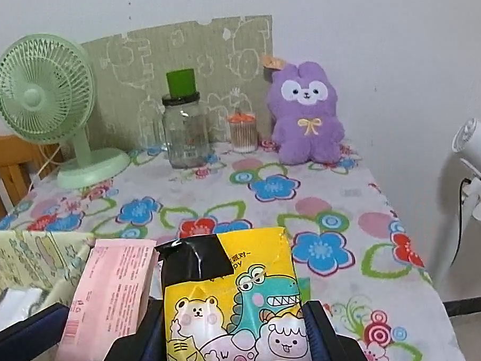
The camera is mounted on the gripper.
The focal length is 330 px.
Suppose the green fan at (45, 87) and the purple plush at (300, 96) switched positions. On which side of the purple plush at (300, 96) would the green fan at (45, 87) then be, left or right?
(A) right
(B) left
-> A
If objects are stored in an array ordered by image column, with index 0 at the left, which gets index 0: the small jar at (185, 134) or the purple plush at (300, 96)?
(A) the small jar
(B) the purple plush
-> A
Counting items across the picture from one side, which side, left or right, should you count from for the green fan at (45, 87) to be counted before the small jar at (185, 134)?
(A) right
(B) left
-> B
